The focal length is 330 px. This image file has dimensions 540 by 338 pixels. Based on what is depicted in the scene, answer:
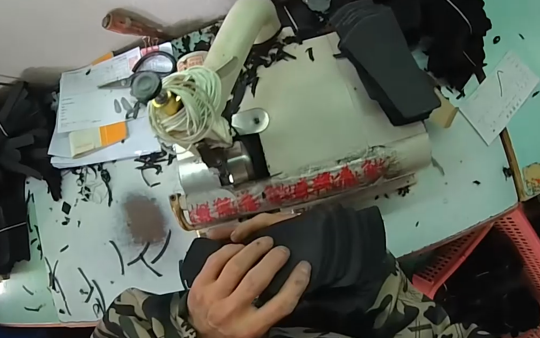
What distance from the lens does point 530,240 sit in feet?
3.008

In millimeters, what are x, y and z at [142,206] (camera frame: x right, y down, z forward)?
(-242, 73, 595)

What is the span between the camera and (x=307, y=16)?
1.909 ft

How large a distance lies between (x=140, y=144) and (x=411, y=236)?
0.531 m

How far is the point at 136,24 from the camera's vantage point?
545 mm

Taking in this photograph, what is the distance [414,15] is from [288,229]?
43.8cm

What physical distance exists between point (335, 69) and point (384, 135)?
0.114 meters

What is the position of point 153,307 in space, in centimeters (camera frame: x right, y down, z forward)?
(-11.6, 14.2, 30.1)

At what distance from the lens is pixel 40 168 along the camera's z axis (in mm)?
583

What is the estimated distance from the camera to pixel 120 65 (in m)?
0.628

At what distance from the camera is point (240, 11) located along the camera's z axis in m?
0.338

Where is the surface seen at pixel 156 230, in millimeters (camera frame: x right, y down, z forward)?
(-211, 117, 587)

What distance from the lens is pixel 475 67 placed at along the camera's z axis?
0.522 m

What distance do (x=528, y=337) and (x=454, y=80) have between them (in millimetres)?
1255

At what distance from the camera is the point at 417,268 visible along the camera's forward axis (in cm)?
123.1

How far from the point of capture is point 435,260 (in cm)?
112.3

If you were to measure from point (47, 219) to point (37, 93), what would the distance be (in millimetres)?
282

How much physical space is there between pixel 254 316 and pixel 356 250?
0.374 feet
